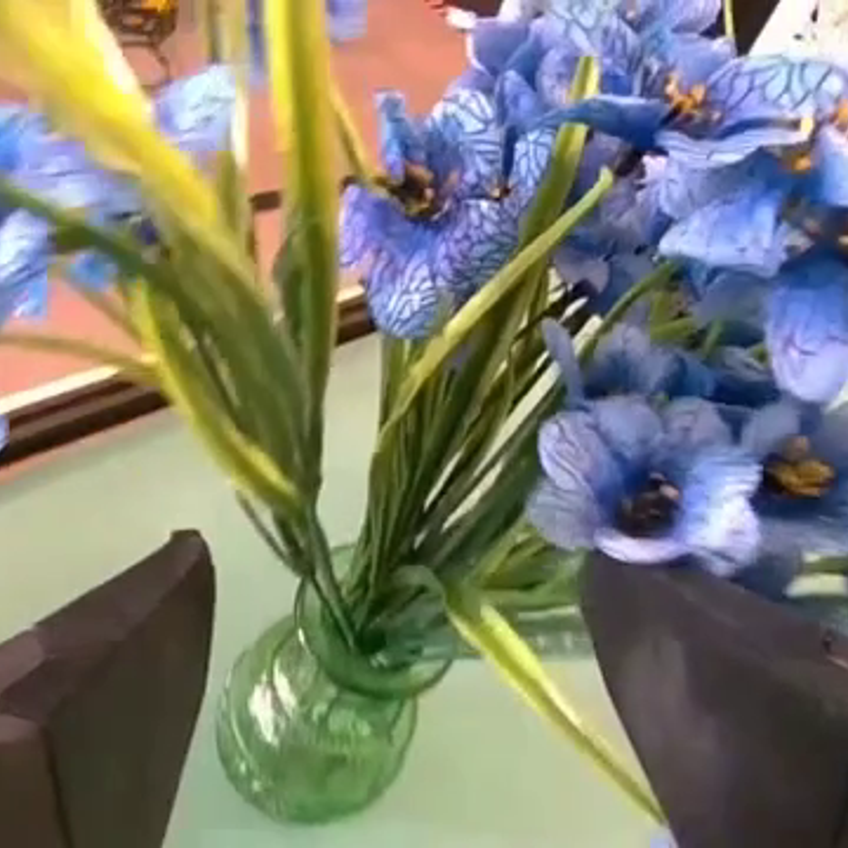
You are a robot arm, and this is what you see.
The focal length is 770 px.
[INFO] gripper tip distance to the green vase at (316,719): 16 centimeters
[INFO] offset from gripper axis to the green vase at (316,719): 2 centimeters left and 12 centimeters down
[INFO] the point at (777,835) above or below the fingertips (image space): below
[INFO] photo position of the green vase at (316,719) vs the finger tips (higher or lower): lower
